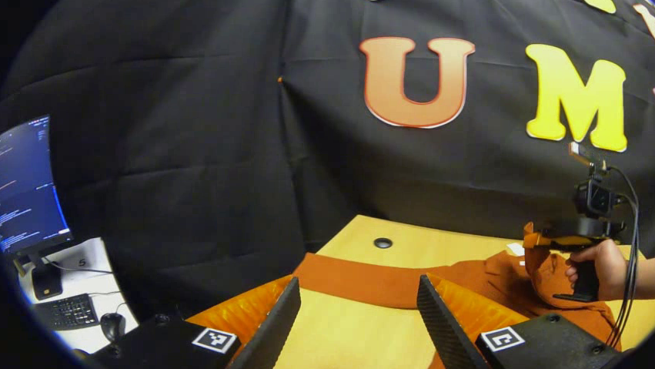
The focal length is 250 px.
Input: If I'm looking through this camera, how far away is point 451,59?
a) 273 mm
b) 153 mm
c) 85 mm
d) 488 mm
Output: d
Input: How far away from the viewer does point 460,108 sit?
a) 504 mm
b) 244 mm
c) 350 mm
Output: a
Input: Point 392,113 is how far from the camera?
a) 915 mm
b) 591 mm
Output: b
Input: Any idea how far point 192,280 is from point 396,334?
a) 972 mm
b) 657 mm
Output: b
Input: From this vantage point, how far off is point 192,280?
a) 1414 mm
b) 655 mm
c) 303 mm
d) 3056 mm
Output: b
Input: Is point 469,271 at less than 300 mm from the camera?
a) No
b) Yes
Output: a
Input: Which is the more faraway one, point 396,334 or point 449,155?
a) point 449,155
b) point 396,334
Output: a
